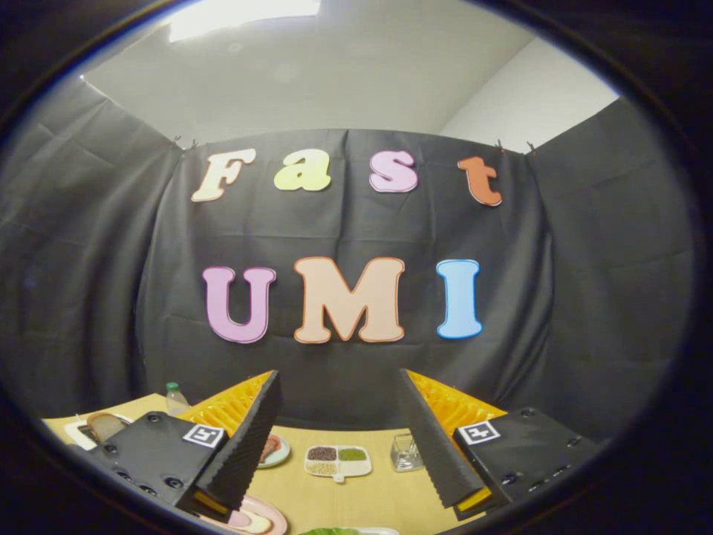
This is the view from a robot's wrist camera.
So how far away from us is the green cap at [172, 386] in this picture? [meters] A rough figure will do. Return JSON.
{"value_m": 0.38}

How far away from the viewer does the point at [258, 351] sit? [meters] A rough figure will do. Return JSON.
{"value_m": 0.71}

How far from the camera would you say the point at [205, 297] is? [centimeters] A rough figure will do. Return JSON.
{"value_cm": 74}

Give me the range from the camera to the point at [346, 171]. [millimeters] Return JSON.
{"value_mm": 839}

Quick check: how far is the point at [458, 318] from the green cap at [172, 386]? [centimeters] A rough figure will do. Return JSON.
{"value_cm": 84}

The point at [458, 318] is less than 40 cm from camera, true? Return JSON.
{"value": false}

